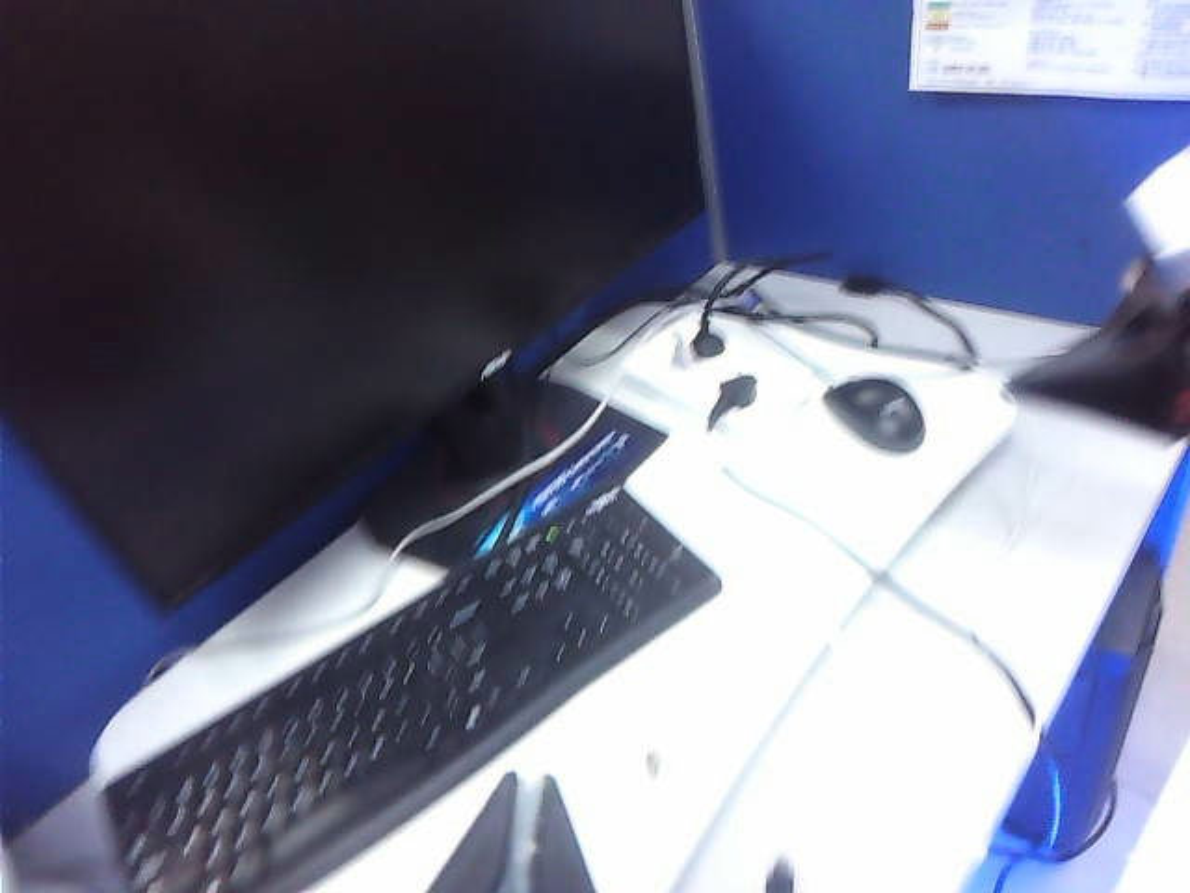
How about the mouse, does it exceed 41 mm across? Format: JSON
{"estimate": true}
Could you tell me how long the mouse is in the real world in millimeters? Format: JSON
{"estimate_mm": 85}
What's the as-the-crow-flies distance from the mouse at pixel (874, 413) to the keyboard at pixel (409, 687) in millimeters? Format: JSON
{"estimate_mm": 440}
Work out whether the keyboard or the mouse is the more distant one. Format: JSON
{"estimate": "mouse"}
